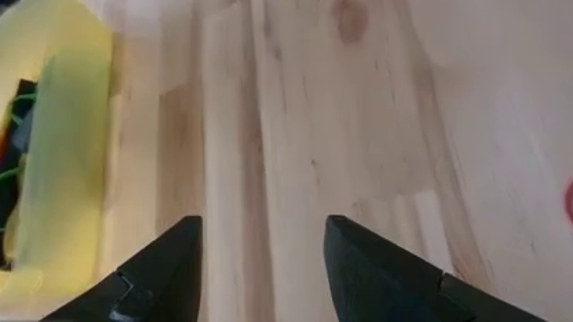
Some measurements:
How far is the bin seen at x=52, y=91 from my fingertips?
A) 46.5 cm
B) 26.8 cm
B
